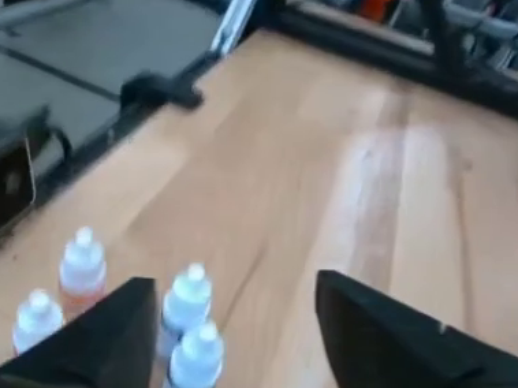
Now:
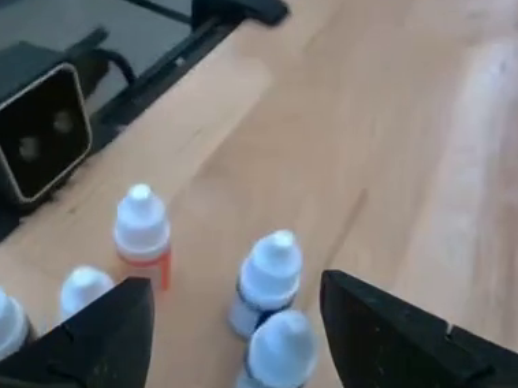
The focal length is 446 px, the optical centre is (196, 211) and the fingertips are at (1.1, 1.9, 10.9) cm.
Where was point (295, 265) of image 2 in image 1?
[207, 293]
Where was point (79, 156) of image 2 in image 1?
[22, 211]
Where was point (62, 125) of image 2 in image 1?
[12, 184]
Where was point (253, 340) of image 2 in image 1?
[173, 357]
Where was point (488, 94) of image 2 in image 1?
[357, 173]
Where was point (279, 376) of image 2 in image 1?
[198, 383]
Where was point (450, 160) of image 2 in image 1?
[329, 222]
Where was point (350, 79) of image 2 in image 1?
[253, 156]
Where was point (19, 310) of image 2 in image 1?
out of view
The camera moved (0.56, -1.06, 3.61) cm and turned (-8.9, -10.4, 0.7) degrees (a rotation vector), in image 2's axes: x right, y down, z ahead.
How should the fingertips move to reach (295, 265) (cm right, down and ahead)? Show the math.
Match in image 1: (207, 293)
Lens distortion: small
With the camera's turn undone = (207, 293) rotated by (8.9, 10.4, -0.7) degrees = (289, 223)
Disparity in y = 223 − 265 = -42 px
Pixels from centre = 223 − 211 = 12 px
Depth = (focal length × move down − pixels from centre × move ahead) / disparity = (446 × (-1.06) − 12 × 3.61) / (-42) = (-472.76 − 43.32) / (-42) = -516.08 / (-42) = 12.3 cm
Right of the camera = (x − centre x) × depth / focal length = (295 − 196) × 12.3 / 446 = 2.7 cm
Down from the camera = (y − centre y) × depth / focal length = (265 − 211) × 12.3 / 446 = 1.5 cm
Offset = (right, down, depth) − fingertips = (2.7, 1.5, 12.3) − (1.1, 1.9, 10.9) = (1.6, -0.4, 1.4) cm
Between the fingers? maybe
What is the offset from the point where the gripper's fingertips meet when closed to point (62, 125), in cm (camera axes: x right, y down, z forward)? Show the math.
Match in image 1: (12, 184)
Lens distortion: small
With the camera's turn undone = (12, 184) rotated by (8.9, 10.4, -0.7) degrees = (98, 118)
Disparity in x = 98 − 62 = 36 px
Pixels from centre = 98 − 196 = -98 px
Depth = (focal length × move right − pixels from centre × move ahead) / disparity = (446 × 0.56 − (-98) × 3.61) / 36 = (249.76 − (-353.78)) / 36 = 603.54 / 36 = 16.8 cm
Right of the camera = (x − centre x) × depth / focal length = (62 − 196) × 16.8 / 446 = -5.0 cm
Down from the camera = (y − centre y) × depth / focal length = (125 − 211) × 16.8 / 446 = -3.2 cm
Offset = (right, down, depth) − fingertips = (-5.0, -3.2, 16.8) − (1.1, 1.9, 10.9) = (-6.1, -5.1, 5.9) cm
Between the fingers? no
